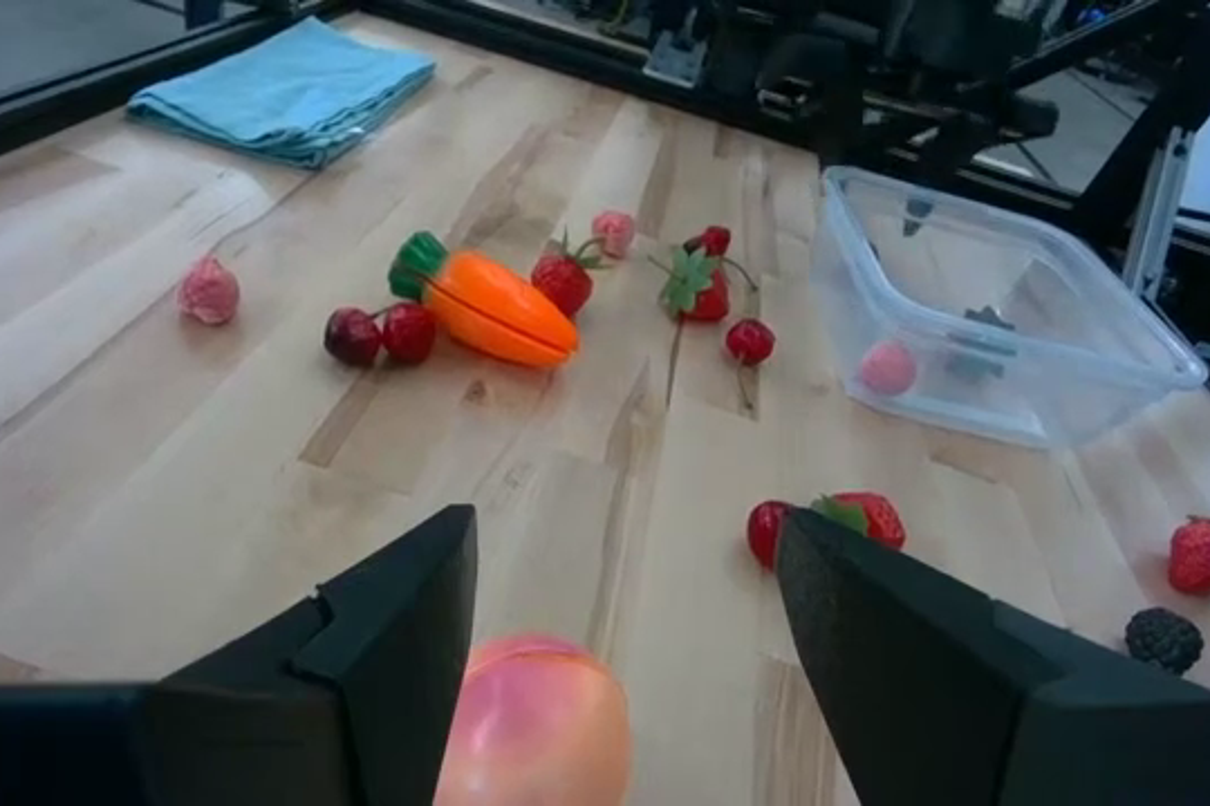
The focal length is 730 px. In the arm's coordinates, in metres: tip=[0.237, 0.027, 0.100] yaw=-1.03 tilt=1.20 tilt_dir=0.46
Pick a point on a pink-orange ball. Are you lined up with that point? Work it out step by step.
Pink-orange ball: pixel (529, 715)
Going straight down, the gripper lands at: (515, 794)
Error right in the image ≈ 0.002 m
Error up in the image ≈ 0.016 m
Image right, in the arm's axes = (cos(yaw), sin(yaw)) = (cos(-1.03), sin(-1.03)) = (0.515, -0.857)
Image up, in the arm's axes = (-sin(yaw), cos(yaw)) = (0.857, 0.515)
Move = error right × image right + error up × image up = 0.002 × (0.515, -0.857) + 0.016 × (0.857, 0.515) = (0.015, 0.007) m
Target = tip + move = (0.237, 0.027) + (0.015, 0.007) = (0.252, 0.034) m
Length of the move = √(0.015² + 0.007²) = 0.017 m
Lined up (within 0.02 m)? 0.017 < 0.02, so yes
